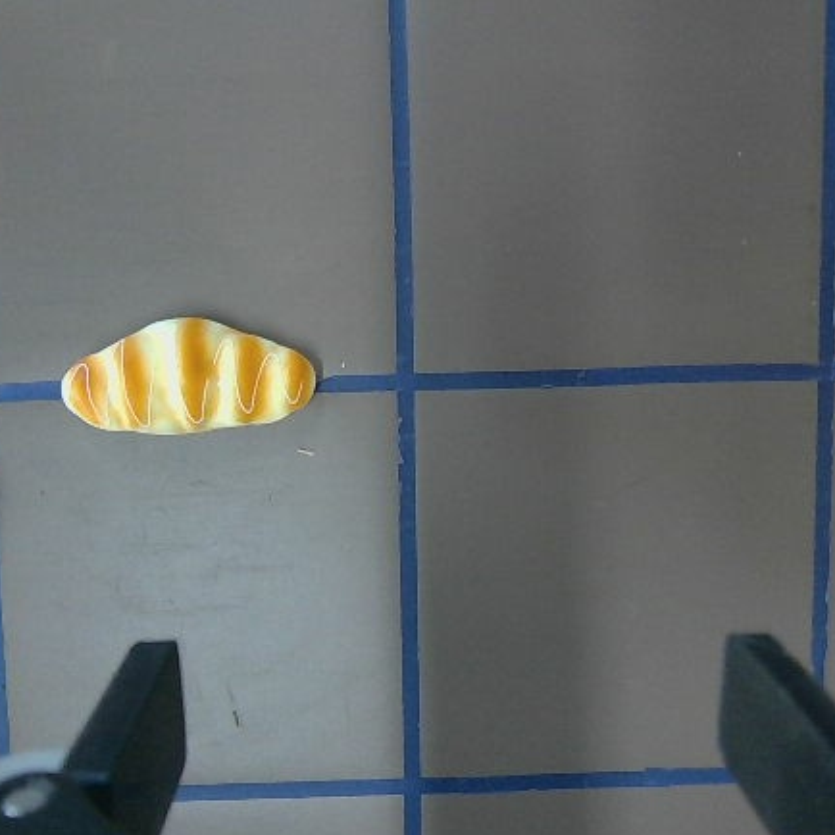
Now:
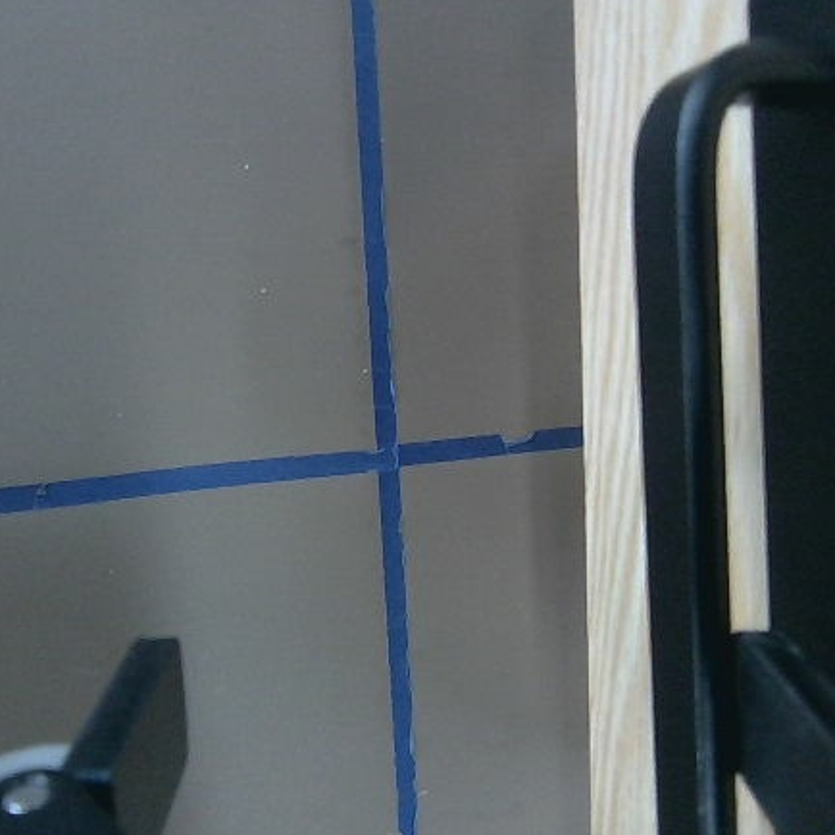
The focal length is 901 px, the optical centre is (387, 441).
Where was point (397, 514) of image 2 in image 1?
[830, 415]
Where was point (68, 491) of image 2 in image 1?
[598, 376]
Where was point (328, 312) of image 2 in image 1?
[789, 259]
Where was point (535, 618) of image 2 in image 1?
out of view
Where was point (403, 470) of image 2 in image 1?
out of view
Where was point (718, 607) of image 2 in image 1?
moved
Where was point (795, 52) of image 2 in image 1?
out of view
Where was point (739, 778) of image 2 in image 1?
on the gripper
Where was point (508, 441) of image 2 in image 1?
out of view
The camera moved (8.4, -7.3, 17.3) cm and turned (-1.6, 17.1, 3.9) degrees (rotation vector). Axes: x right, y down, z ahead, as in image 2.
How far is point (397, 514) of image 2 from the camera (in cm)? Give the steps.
In image 1: (830, 415)
Lens distortion: small
Without the rotation = (830, 415) rotated by (1.6, -17.1, -3.9) degrees = (528, 374)
Shift in y = 374 - 514 = -140 px
Pixels from centre = 374 - 441 = -67 px
Depth = (focal length * move down - pixels from centre * move ahead) / shift = (901 * (-7.3) - (-67) * 17.3) / (-140) = (-6577.3 - (-1159.1)) / (-140) = -5418.2 / (-140) = 38.7 cm
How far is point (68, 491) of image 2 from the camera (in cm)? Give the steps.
In image 1: (598, 376)
Lens distortion: small
Without the rotation = (598, 376) rotated by (1.6, -17.1, -3.9) degrees = (320, 347)
Shift in x = 320 - 68 = 252 px
Pixels from centre = 320 - 387 = -67 px
Depth = (focal length * move right - pixels from centre * move ahead) / shift = (901 * 8.4 - (-67) * 17.3) / 252 = (7568.4 - (-1159.1)) / 252 = 8727.5 / 252 = 34.6 cm
